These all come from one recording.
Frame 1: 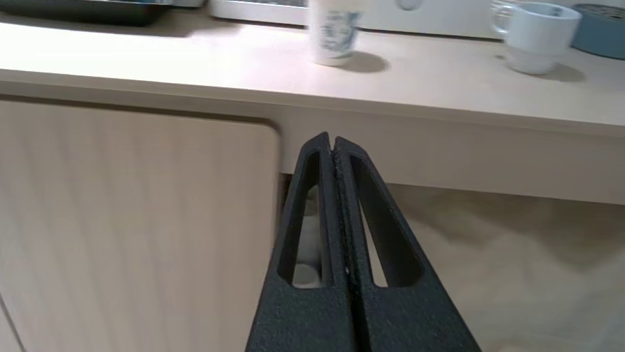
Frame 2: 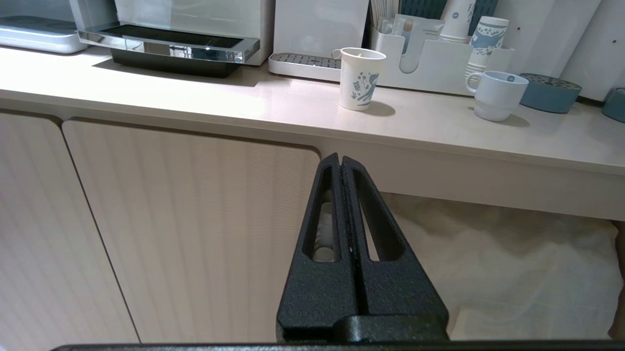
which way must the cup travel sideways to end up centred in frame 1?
left
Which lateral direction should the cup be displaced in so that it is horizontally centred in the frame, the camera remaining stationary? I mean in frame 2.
left
